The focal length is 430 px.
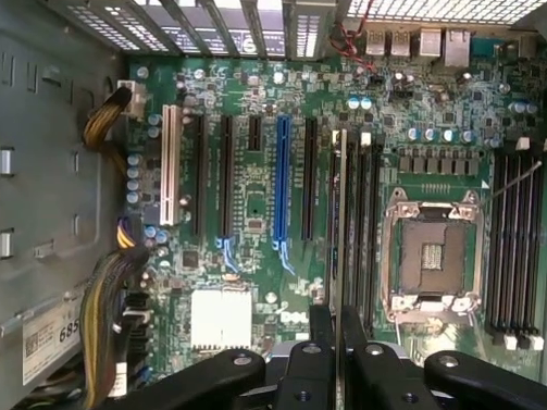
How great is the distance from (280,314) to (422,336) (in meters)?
0.11

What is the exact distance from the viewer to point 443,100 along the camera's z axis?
0.993ft

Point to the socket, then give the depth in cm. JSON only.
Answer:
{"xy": [432, 261], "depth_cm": 32.0}

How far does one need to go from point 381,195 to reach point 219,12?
17.2 centimetres

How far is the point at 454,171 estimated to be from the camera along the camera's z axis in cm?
30.9

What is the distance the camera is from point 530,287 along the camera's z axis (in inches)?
12.37

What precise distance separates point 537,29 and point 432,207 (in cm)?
13.7

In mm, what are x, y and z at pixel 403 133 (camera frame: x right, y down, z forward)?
(98, -54, 314)

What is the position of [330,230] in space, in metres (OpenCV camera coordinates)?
(0.043, 0.019, 0.322)

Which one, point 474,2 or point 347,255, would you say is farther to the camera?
point 347,255

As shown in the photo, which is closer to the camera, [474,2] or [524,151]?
[474,2]

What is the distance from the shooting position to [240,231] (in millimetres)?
326

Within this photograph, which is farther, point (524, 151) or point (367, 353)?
point (524, 151)

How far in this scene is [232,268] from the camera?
328mm

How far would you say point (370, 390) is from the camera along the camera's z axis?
0.301 ft

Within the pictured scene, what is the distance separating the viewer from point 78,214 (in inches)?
10.77

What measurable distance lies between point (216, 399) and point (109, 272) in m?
0.18

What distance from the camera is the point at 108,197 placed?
310mm
